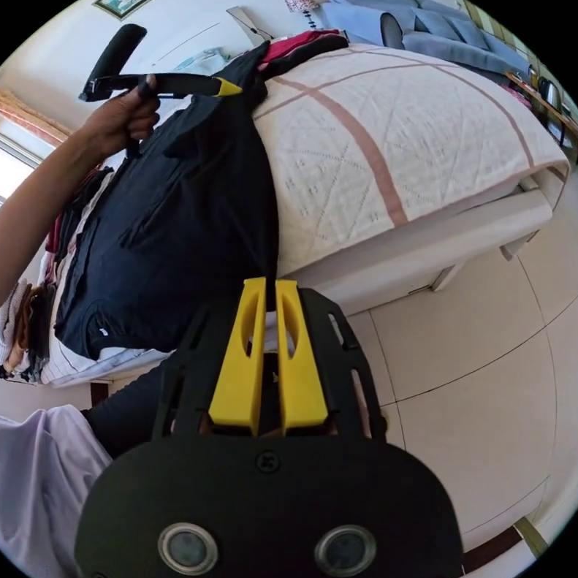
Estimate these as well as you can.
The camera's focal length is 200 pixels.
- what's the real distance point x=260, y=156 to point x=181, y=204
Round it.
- About 0.08 meters.
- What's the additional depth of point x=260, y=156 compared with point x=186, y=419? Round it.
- Roughly 0.09 meters farther from the camera.
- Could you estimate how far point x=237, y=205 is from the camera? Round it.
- 0.14 meters from the camera.
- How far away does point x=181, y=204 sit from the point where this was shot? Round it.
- The camera is 0.16 meters from point x=181, y=204.
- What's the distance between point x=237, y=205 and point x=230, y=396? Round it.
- 0.12 meters or so.
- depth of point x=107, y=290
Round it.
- Roughly 0.20 meters.
